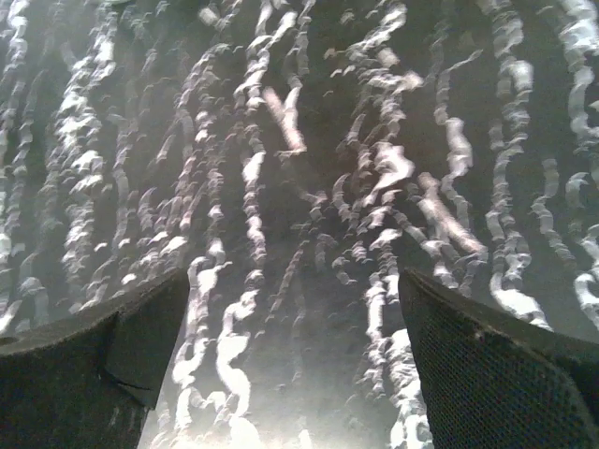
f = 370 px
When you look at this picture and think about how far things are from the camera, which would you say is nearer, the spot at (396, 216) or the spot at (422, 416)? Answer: the spot at (422, 416)
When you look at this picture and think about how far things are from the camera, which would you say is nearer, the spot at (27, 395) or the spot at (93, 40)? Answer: the spot at (27, 395)
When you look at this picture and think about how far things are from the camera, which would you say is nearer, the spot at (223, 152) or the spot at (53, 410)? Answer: the spot at (53, 410)
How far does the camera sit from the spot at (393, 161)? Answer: 31.0 cm
